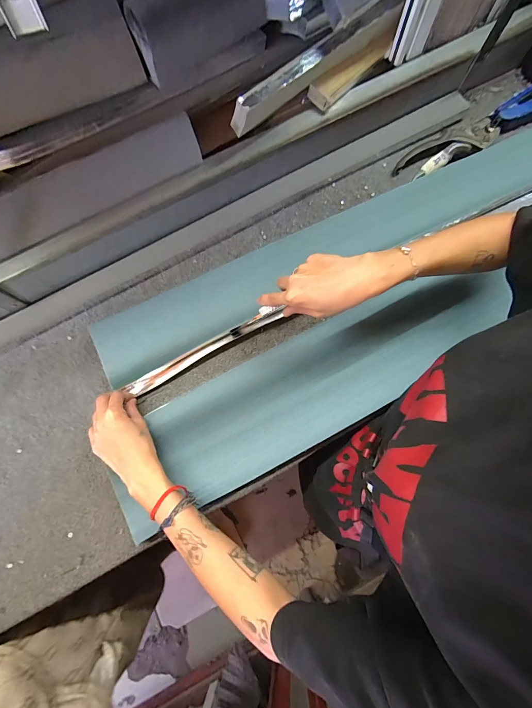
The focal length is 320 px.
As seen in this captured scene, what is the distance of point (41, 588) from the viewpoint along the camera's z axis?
39.9 centimetres

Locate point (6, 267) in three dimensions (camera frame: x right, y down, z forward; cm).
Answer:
(-36.0, -11.7, 43.5)

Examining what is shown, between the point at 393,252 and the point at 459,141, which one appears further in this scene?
the point at 459,141

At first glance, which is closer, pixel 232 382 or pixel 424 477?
pixel 424 477

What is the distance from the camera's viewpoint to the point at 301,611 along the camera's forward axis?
292 millimetres

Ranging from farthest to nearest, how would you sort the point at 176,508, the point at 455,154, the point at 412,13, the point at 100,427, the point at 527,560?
the point at 455,154, the point at 412,13, the point at 100,427, the point at 176,508, the point at 527,560

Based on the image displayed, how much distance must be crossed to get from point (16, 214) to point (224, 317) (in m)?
0.30

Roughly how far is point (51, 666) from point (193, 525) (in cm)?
36.4

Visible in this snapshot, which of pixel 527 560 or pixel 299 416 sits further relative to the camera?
pixel 299 416

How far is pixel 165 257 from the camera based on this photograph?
0.51 m

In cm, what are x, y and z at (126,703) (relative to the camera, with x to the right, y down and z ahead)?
(-55.1, 137.5, 116.9)

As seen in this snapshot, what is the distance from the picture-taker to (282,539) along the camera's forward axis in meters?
1.32

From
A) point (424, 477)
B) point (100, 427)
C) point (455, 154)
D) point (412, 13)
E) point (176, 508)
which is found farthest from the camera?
point (455, 154)

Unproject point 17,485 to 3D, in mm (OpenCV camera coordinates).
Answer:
(-354, 189, 433)

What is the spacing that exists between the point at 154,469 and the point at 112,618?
0.45 meters

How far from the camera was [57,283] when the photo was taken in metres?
0.48

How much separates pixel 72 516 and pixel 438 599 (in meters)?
0.45

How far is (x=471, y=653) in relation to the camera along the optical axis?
0.553ft

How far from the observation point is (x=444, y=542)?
20.2 cm

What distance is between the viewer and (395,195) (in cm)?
52.7

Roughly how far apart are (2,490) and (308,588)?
1.25m

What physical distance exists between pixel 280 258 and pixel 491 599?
43.5cm

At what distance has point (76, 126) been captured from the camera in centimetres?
41.3
